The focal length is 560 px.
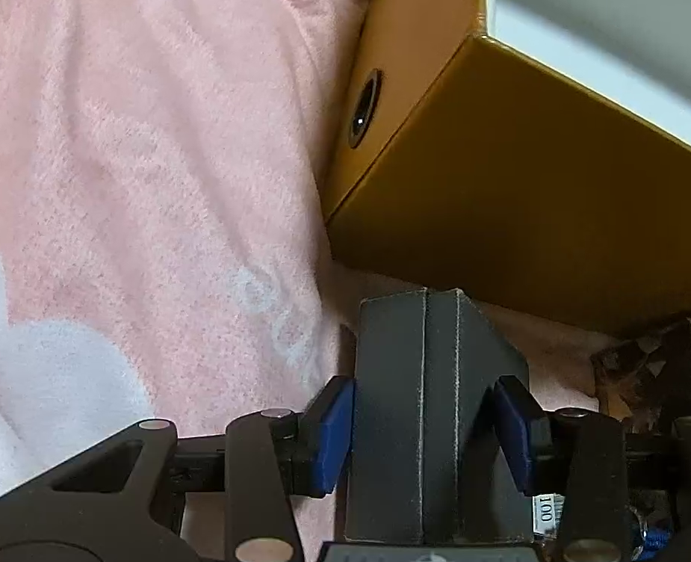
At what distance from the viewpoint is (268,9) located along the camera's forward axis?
206 millimetres

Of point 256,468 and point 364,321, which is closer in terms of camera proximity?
point 256,468

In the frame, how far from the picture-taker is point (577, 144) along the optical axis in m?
0.126

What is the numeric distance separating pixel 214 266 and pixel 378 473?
6.5 cm

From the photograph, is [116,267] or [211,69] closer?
[116,267]

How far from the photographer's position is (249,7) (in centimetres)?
20.1

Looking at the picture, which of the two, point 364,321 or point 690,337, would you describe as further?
point 690,337

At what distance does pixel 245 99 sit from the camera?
177mm

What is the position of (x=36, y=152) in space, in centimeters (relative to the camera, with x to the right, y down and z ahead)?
(-7.7, -3.0, 11.9)

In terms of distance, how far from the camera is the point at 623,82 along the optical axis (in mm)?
310

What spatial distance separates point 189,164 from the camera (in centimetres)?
14.8

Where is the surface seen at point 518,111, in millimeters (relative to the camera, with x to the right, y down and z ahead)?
(39, -39, 120)

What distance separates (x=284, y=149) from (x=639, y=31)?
28.3cm

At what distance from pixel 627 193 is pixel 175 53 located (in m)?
0.148

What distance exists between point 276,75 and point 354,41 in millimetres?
59

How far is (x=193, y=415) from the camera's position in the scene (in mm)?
126

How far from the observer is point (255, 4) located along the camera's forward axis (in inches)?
8.03

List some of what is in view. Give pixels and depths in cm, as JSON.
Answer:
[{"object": "dark box", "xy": [429, 416], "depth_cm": 12.9}]
